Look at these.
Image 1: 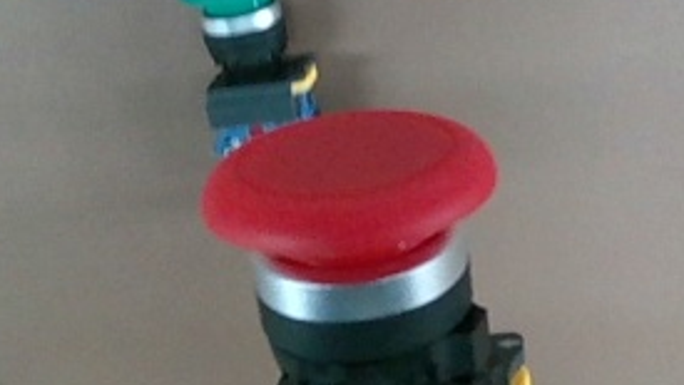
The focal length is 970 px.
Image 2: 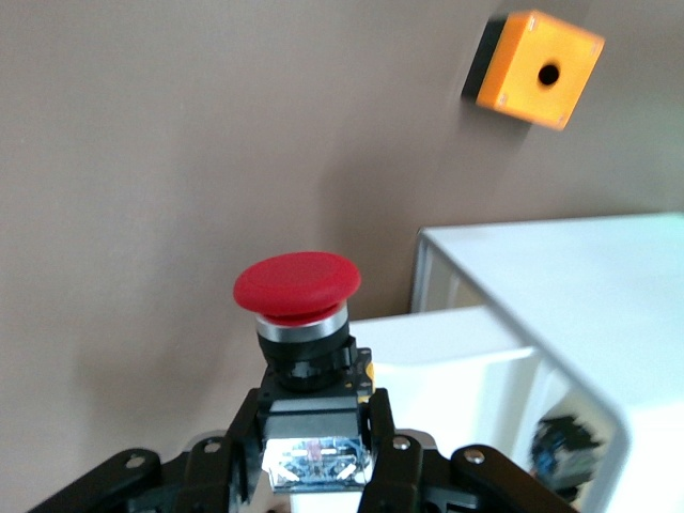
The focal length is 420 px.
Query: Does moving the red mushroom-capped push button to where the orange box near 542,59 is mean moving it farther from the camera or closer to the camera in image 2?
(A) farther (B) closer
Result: (A)
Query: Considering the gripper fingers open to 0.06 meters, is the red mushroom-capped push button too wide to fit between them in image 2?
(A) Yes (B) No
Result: (B)
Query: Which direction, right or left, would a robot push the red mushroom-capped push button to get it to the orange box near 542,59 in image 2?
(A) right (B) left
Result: (A)
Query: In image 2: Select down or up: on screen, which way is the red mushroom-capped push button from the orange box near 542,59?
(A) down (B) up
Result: (A)
